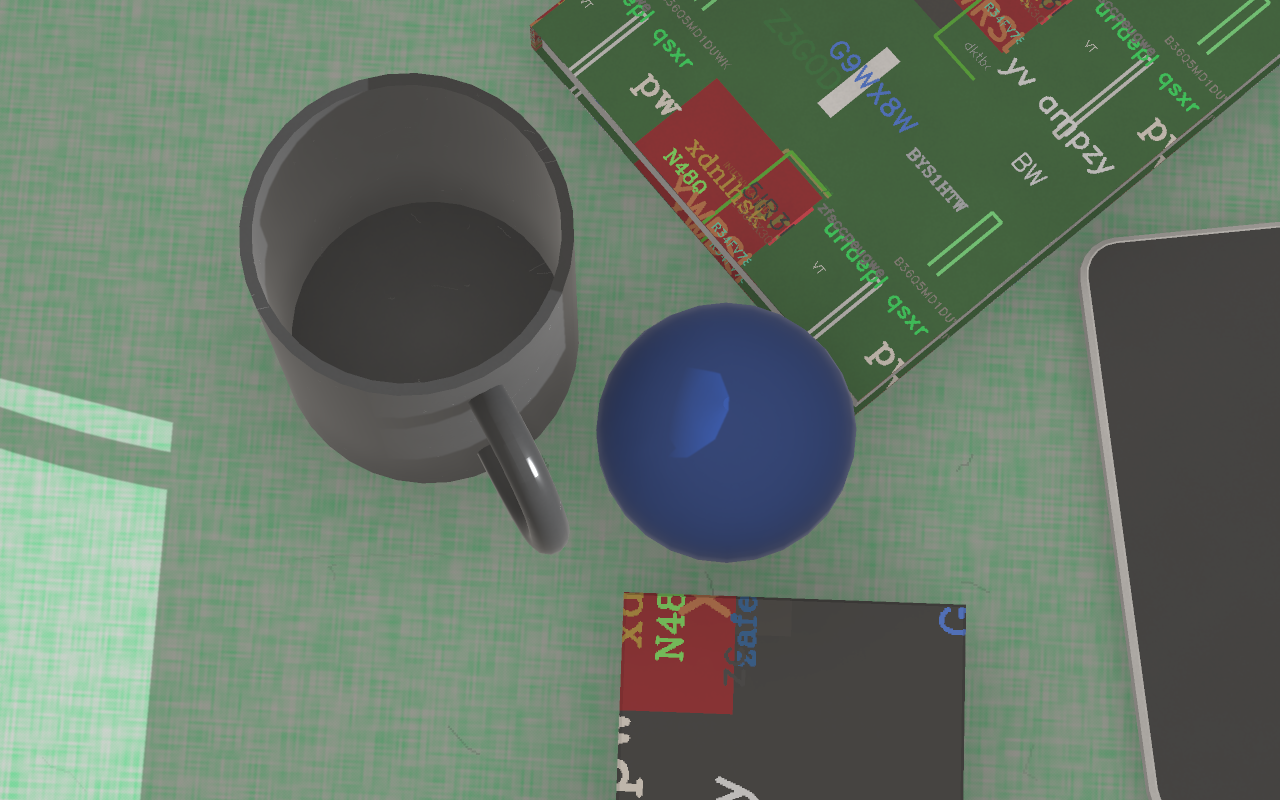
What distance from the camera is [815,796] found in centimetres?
83.6

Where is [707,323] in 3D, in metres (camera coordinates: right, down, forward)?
(0.017, -0.019, 0.832)

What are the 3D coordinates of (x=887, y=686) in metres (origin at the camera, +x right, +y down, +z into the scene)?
(0.063, 0.073, 0.843)

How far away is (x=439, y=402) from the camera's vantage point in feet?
2.592

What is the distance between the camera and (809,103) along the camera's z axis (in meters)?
0.885

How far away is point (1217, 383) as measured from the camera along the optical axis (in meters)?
0.880

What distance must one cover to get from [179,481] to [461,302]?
0.089 m

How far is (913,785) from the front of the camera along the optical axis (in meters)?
0.837

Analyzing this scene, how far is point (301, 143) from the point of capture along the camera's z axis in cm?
80.4

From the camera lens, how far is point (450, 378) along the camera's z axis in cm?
78.0

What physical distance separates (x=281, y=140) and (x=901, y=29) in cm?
18.8

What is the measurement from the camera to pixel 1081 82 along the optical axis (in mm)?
887

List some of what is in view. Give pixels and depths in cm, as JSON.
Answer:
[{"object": "ball", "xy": [726, 432], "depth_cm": 81.7}]

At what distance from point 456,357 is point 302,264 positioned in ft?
0.157

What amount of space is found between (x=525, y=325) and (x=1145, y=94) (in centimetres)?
17.7
